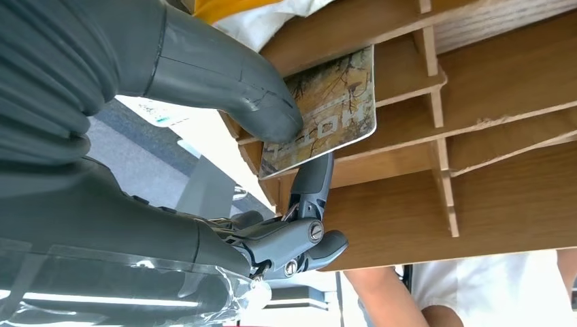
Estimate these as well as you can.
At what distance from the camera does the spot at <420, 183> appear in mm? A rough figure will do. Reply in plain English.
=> Along the camera's viewing axis, the spot at <420, 183> is 227 millimeters out.
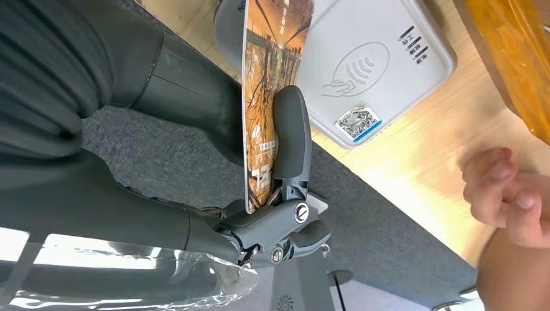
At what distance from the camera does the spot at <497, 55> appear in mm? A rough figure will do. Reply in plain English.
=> Along the camera's viewing axis, the spot at <497, 55> is 163 millimeters out.
